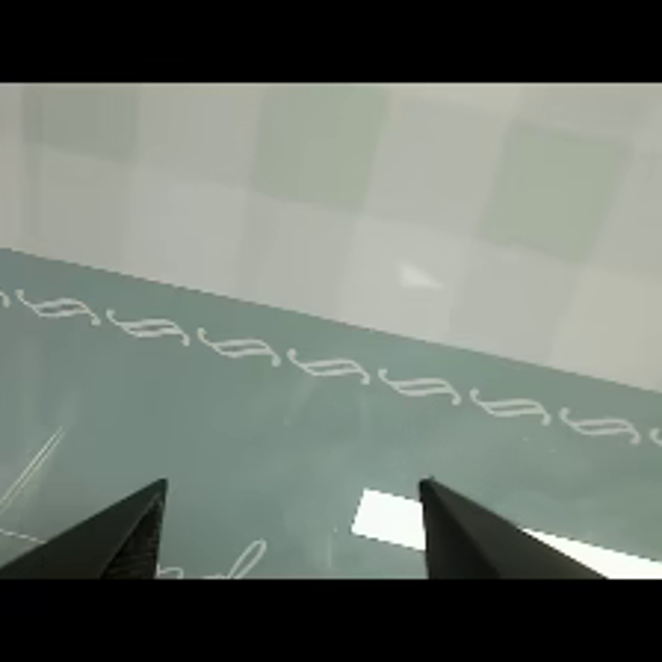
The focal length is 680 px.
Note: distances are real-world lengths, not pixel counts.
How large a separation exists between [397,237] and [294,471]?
10.8 centimetres

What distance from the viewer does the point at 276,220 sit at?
0.247m

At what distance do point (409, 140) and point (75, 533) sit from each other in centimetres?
16.5

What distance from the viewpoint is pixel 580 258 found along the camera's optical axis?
24.0 cm

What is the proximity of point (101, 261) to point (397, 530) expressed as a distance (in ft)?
0.547

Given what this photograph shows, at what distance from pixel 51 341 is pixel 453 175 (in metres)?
0.169

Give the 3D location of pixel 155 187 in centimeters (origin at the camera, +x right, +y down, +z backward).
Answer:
(-4.8, -6.6, -24.8)

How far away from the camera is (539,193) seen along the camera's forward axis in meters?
0.232

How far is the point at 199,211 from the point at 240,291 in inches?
1.32

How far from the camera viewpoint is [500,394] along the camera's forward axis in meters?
0.264

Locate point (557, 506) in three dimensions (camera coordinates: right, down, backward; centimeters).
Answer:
(11.1, 5.8, -28.1)

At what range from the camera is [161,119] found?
237mm

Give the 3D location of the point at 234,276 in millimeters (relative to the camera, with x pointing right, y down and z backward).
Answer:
(-20, -35, -258)

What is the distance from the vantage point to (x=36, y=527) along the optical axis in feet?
1.022

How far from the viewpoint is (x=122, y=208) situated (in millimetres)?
252

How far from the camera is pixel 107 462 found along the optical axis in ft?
0.974

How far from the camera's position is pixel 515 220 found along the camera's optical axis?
23.7cm

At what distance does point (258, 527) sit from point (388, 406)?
0.272ft
